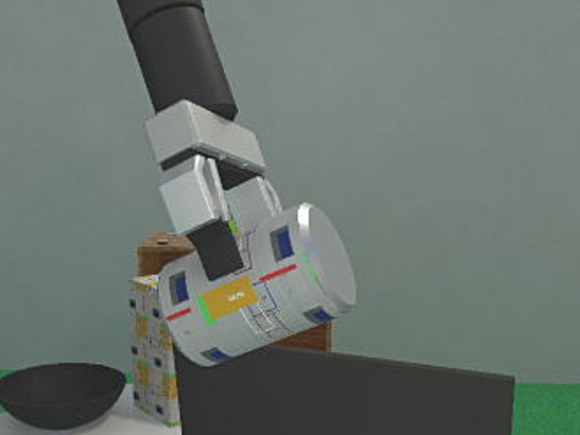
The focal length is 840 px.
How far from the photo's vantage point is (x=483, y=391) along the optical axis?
662mm

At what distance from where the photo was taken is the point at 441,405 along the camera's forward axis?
67.9 centimetres

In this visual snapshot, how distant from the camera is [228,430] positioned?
77.1 centimetres

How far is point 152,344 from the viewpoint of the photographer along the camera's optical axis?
1060mm

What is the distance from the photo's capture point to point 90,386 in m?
1.126

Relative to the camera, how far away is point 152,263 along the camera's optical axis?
235.6cm

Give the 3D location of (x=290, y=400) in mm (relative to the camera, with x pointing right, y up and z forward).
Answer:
(0, -164, 735)

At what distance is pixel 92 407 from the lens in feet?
3.284

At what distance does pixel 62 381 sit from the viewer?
3.713 ft

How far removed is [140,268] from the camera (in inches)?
87.09
